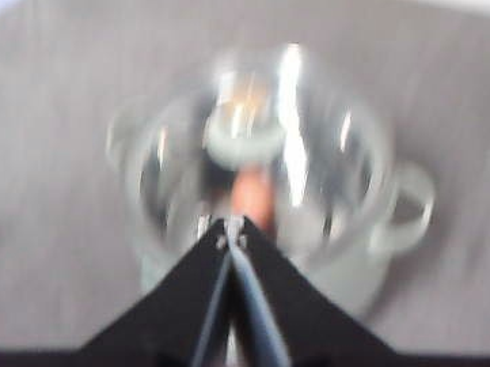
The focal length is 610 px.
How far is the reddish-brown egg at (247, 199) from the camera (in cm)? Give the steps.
Real size: about 4.0 cm
Endpoints: (230, 199), (273, 199)
Size in the image = 273 - 230 = 43 px
Depth = focal length * real size / size in the image = 610 * 4.0 / 43 = 56.7 cm
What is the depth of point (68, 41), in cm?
92.0
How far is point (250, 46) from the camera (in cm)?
85.7
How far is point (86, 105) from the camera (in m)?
0.814
